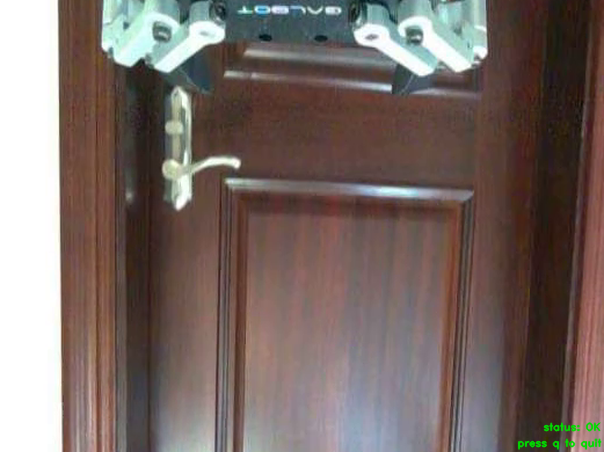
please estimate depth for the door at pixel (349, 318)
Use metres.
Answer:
0.680 meters
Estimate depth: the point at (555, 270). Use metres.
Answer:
0.633 meters
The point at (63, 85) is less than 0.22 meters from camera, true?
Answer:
No
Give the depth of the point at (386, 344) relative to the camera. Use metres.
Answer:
0.692 meters
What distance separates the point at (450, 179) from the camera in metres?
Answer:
0.665 meters
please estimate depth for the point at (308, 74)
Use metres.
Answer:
0.628 meters
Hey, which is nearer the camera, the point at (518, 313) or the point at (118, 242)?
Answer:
The point at (118, 242)
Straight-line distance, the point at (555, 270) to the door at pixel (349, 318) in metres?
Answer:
0.363 meters
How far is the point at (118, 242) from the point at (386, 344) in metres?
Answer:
0.462 meters
